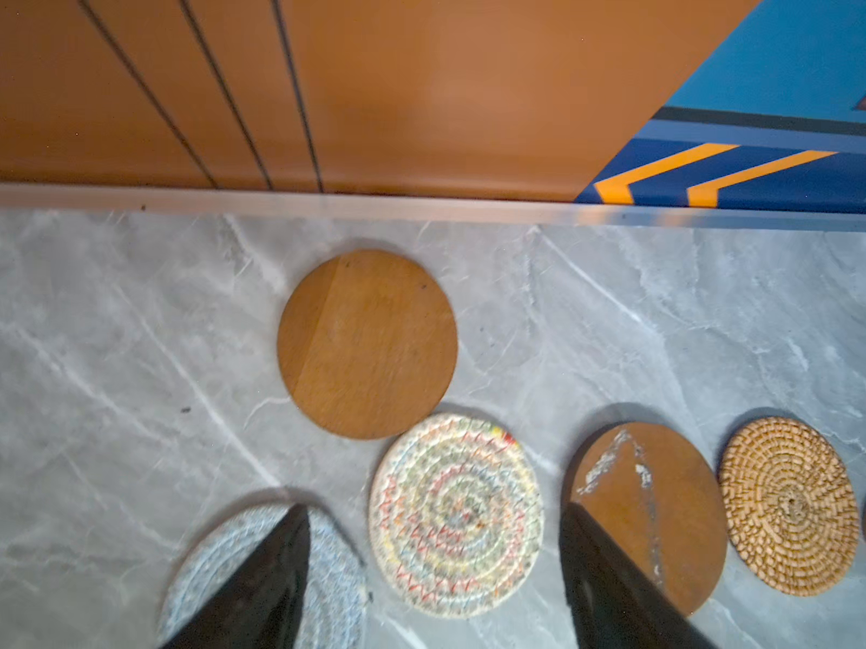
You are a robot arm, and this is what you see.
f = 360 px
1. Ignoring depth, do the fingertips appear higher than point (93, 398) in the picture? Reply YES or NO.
NO.
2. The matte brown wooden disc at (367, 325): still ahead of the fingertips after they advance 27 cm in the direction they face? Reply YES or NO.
NO.
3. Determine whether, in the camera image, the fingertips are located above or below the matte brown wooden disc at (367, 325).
Below.
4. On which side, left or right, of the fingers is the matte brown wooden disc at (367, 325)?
left
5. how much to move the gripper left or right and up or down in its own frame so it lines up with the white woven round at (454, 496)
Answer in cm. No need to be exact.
right 1, then down 10
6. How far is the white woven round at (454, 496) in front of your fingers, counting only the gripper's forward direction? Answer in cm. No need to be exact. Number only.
9
